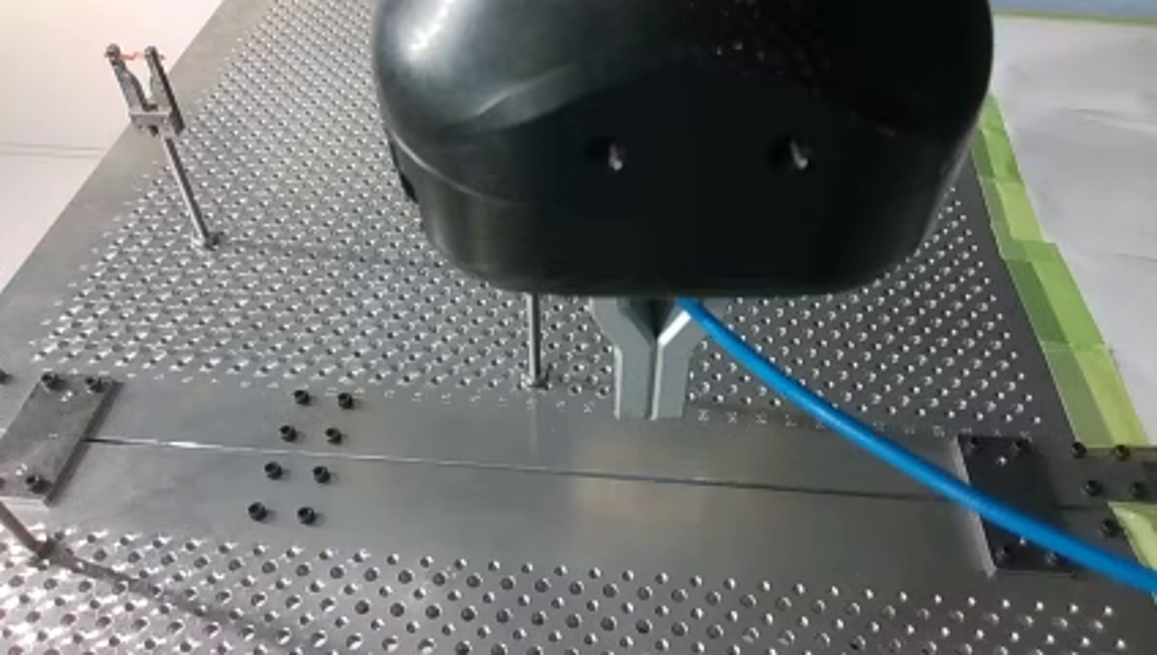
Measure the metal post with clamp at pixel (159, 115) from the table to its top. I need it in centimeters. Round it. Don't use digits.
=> Sixteen centimetres.
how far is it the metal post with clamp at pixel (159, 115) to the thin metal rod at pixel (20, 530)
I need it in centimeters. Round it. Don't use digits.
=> Twenty-nine centimetres.
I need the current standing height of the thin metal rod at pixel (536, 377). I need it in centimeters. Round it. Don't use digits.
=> Seven centimetres.
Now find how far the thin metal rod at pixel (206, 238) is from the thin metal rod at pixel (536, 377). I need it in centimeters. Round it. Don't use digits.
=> Thirty-one centimetres.
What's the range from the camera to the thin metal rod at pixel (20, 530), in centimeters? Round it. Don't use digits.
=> Forty-eight centimetres.
